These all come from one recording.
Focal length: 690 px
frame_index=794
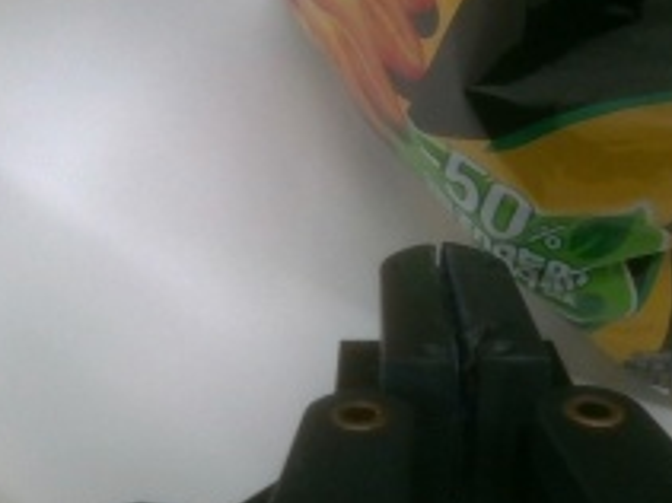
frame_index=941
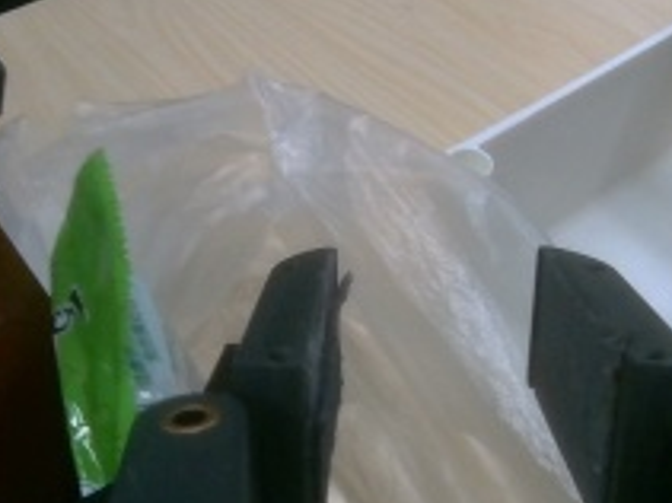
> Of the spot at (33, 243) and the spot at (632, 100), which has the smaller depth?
the spot at (33, 243)
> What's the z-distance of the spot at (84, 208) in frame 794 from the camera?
0.166 m
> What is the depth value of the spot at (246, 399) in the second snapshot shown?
0.074 m
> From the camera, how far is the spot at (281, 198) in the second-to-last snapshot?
0.166 m
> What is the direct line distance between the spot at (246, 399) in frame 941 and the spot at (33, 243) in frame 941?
0.196 m
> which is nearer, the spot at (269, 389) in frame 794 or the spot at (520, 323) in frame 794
the spot at (520, 323) in frame 794
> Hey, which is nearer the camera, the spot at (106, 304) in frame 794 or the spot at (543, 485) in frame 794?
the spot at (543, 485) in frame 794
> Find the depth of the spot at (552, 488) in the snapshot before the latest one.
0.065 m
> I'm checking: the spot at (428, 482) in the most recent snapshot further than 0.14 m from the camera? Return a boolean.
true
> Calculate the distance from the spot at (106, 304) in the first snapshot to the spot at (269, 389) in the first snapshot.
0.042 m
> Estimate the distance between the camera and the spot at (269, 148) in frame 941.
0.230 m
